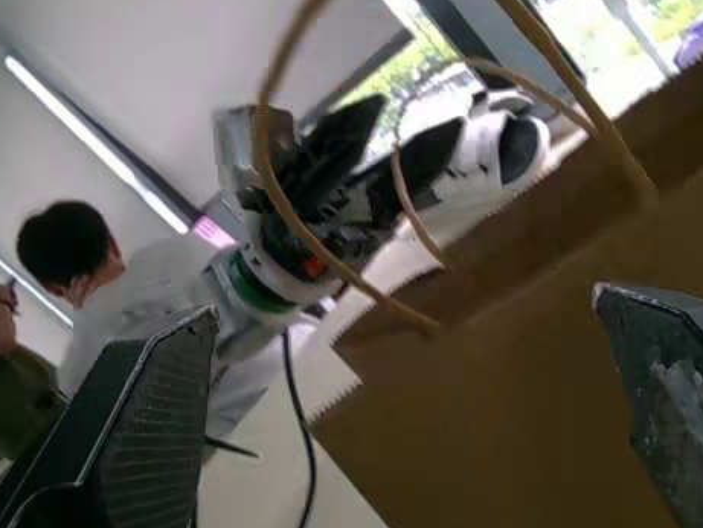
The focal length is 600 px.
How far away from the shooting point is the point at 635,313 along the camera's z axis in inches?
3.63

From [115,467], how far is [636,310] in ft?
0.248

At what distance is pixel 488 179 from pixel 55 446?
24.28 inches

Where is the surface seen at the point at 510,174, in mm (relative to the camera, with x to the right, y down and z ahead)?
(168, -94, 635)

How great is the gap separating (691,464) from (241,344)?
38.4cm

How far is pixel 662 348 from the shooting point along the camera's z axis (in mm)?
83

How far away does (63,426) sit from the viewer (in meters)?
0.068

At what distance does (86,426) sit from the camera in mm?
68

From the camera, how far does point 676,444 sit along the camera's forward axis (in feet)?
0.265

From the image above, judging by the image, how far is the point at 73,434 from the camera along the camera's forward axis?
0.220 ft

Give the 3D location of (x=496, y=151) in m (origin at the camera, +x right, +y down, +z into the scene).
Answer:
(0.153, -0.118, 0.634)

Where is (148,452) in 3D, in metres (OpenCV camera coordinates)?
(-0.025, 0.024, 0.075)

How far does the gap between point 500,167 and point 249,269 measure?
34.4 centimetres

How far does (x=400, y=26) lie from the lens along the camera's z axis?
101.7cm

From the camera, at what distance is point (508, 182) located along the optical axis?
632 millimetres

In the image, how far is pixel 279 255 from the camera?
0.364m
